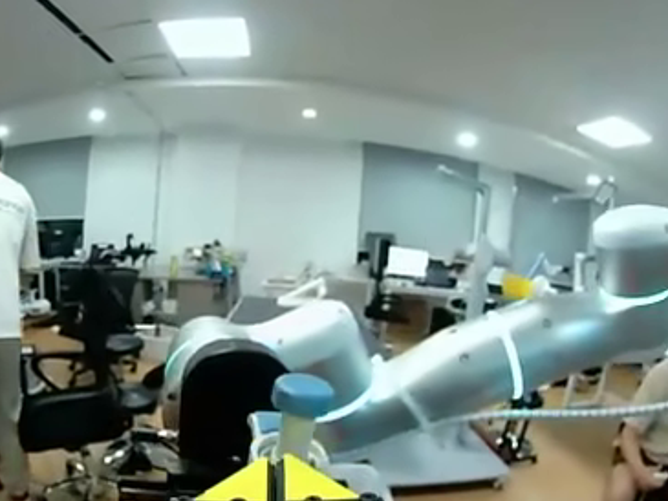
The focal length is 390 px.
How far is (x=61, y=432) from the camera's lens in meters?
1.018

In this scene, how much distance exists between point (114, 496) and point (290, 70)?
10.981 feet

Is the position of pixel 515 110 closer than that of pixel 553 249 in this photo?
Yes

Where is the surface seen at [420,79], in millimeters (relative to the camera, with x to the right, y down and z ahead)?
(782, -1506, 3121)

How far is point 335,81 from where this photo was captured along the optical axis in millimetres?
3359

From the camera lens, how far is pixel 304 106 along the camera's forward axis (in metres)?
3.811

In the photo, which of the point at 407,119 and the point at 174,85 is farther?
the point at 407,119

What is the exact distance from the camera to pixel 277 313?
2.077 m

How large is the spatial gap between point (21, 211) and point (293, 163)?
400.6 cm

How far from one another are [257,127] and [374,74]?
77.32 inches

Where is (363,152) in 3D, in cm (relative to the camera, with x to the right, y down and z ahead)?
(41.2, -131.2, 509.4)

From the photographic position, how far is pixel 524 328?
368 millimetres

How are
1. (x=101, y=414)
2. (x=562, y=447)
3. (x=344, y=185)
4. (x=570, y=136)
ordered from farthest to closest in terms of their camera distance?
(x=344, y=185), (x=570, y=136), (x=562, y=447), (x=101, y=414)

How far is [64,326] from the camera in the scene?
243.1 cm

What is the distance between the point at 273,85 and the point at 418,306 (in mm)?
3263

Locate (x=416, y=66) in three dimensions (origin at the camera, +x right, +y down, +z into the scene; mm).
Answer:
(707, -1513, 2888)

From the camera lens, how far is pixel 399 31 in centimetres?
235.3

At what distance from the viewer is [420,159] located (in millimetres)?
5241

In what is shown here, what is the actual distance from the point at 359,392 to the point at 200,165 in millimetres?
4734

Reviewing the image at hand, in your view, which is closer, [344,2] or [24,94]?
[344,2]

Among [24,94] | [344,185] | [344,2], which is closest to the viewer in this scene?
[344,2]

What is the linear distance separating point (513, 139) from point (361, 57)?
215.7 cm

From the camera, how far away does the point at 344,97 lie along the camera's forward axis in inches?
138.14
